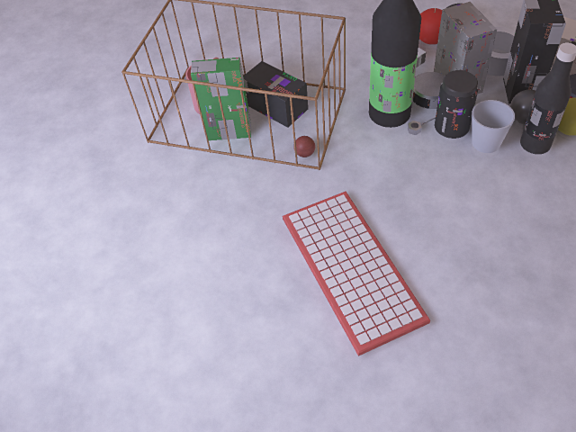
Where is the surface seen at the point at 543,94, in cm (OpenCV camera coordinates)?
(45.7, -21.9, 109.9)

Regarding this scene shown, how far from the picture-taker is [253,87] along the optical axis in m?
1.279

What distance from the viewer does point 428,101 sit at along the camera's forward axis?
1.278 m

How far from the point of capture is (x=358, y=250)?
1.078m

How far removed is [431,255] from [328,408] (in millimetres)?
325

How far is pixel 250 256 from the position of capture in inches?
43.64

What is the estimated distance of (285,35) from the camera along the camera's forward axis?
1.481 metres

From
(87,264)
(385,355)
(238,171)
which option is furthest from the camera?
(238,171)

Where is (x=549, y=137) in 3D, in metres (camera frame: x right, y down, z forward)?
(0.497, -0.150, 1.165)

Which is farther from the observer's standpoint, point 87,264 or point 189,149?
point 189,149

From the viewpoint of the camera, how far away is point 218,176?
4.025 feet

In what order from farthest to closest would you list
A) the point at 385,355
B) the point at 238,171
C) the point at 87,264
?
the point at 238,171 → the point at 87,264 → the point at 385,355

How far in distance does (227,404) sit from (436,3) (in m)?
1.090

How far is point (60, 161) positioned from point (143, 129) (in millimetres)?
181

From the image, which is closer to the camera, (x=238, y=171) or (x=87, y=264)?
(x=87, y=264)

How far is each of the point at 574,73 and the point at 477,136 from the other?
12.82 inches

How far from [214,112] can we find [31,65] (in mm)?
536

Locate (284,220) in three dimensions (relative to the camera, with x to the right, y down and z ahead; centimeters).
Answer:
(-0.6, 0.7, 113.5)

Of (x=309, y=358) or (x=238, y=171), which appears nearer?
(x=309, y=358)

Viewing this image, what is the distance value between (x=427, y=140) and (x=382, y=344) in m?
0.460

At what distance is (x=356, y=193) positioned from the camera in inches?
46.29

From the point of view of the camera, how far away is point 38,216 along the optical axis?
1.199 meters

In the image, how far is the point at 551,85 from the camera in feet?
3.553
